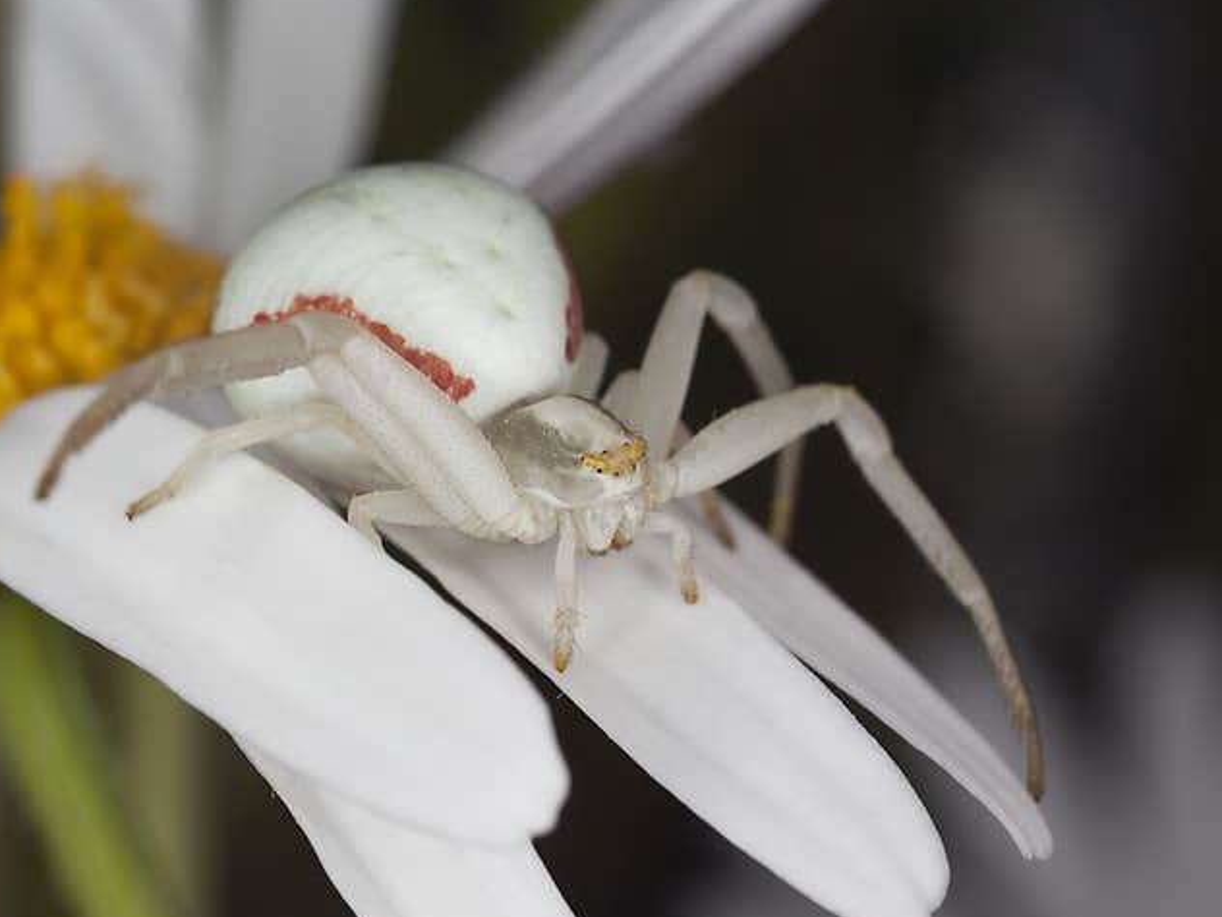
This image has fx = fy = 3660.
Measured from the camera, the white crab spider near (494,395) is 0.068 meters away.
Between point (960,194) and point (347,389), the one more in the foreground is point (347,389).
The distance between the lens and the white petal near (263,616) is 0.062 meters.
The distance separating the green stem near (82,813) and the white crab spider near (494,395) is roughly 0.011 meters.
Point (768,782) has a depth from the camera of 0.062 meters.
